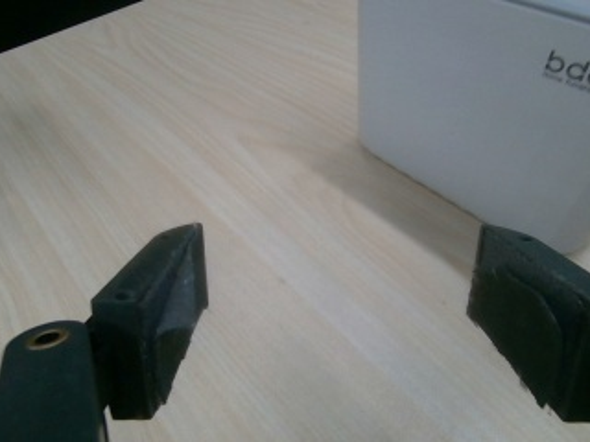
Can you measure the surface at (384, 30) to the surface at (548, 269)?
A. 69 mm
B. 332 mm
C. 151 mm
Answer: C
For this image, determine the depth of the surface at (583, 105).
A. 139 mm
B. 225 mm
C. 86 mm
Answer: A
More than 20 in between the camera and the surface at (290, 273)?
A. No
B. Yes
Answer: A
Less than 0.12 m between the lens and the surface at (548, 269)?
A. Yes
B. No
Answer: A
